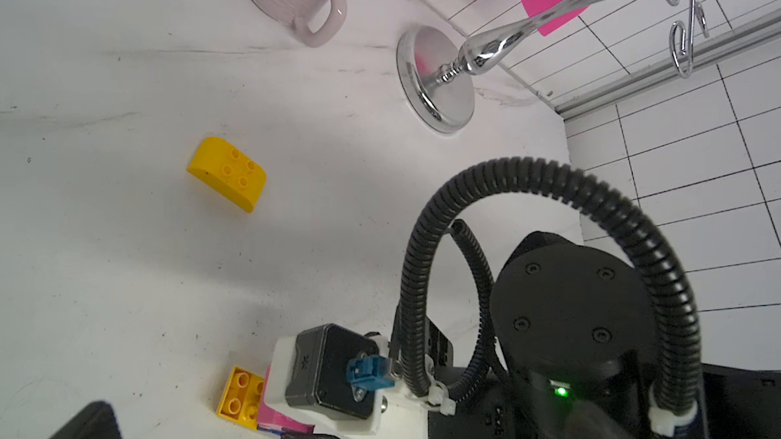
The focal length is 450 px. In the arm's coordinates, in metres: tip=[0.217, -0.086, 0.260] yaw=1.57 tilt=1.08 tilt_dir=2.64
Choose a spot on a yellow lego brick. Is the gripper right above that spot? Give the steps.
Yellow lego brick: at (220, 165)
Where the gripper would land: (58, 398)
Error right in the picture ≈ 0.078 m
Error up in the picture ≈ 0.157 m
Picture right, in the arm's axes = (cos(yaw), sin(yaw)) = (cos(1.57), sin(1.57)) = (0.001, 1.000)
Picture up, in the arm's axes = (-sin(yaw), cos(yaw)) = (-1.000, 0.001)
Move = error right · picture right + error up · picture up = 0.078 · (0.001, 1.000) + 0.157 · (-1.000, 0.001) = (-0.157, 0.078) m
New position = tip + move = (0.217, -0.086) + (-0.157, 0.078) = (0.060, -0.008) m
Length of the move = √((-0.157)² + 0.078²) = 0.175 m
Lined up (within 0.02 m)? 0.175 ≥ 0.02, so no
